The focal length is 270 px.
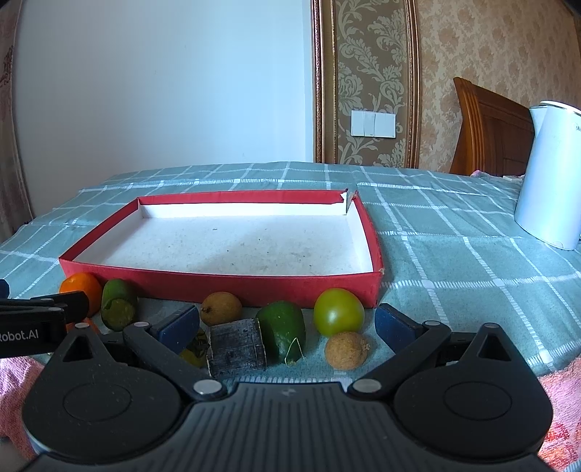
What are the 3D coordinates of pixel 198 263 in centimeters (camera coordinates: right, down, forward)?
(-9.1, 2.1, 26.3)

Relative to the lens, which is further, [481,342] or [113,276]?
[113,276]

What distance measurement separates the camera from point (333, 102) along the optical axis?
0.770 metres

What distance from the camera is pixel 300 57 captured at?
0.764 m

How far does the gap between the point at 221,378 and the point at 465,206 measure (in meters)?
0.466

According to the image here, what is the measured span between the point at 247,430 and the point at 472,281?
10.38 inches

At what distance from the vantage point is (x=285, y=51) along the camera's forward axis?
2.447ft

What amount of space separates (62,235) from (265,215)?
345 millimetres

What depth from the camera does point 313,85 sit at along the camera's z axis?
0.740 metres

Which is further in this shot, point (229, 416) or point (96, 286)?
point (96, 286)

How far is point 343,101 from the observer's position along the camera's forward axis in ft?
2.561

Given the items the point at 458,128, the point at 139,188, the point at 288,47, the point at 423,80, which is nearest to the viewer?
the point at 139,188

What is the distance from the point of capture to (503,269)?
0.777 ft

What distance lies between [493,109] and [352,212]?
1095 millimetres

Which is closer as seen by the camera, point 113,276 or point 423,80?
point 113,276

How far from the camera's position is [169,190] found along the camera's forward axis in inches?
19.70

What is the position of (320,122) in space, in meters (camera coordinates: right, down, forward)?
(0.098, -0.376, 0.794)

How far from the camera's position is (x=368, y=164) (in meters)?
0.897

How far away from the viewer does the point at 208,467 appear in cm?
3.2

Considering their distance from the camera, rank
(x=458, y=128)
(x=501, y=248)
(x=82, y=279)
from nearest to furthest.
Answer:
1. (x=82, y=279)
2. (x=501, y=248)
3. (x=458, y=128)

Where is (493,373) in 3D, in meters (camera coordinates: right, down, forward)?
(0.054, 0.035, 0.050)

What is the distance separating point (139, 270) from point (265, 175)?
41.1cm

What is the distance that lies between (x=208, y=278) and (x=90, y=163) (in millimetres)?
964
